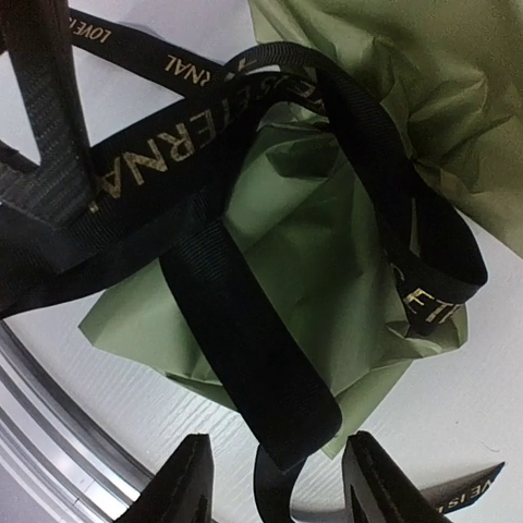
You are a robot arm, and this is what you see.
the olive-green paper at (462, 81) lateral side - right
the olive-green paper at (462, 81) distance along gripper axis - 2.7 inches
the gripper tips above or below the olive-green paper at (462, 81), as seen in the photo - below
